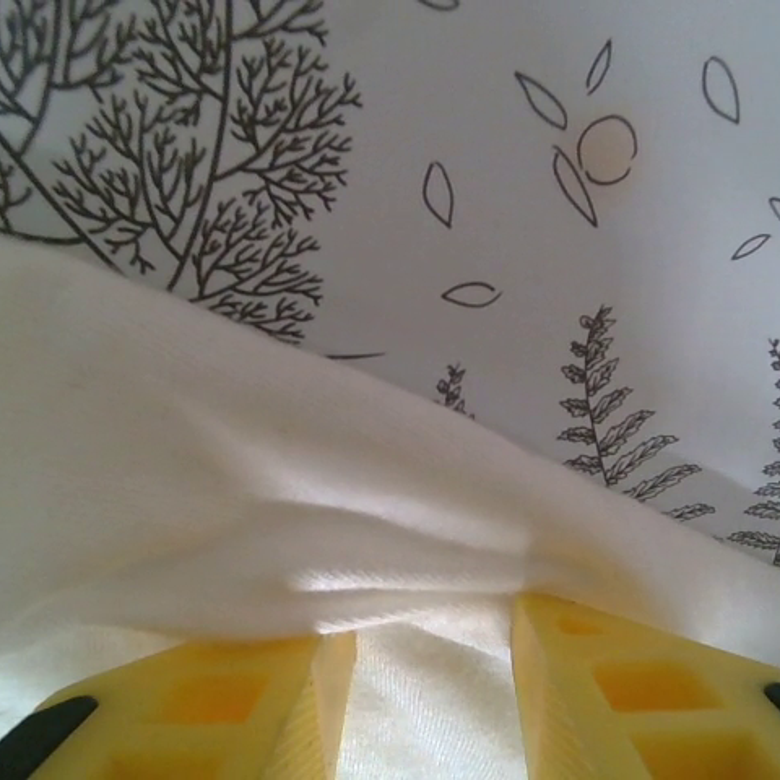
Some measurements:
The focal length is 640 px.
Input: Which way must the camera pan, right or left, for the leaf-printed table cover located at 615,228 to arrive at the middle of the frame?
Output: right
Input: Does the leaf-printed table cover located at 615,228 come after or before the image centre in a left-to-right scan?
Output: after
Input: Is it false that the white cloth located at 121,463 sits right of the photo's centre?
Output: yes
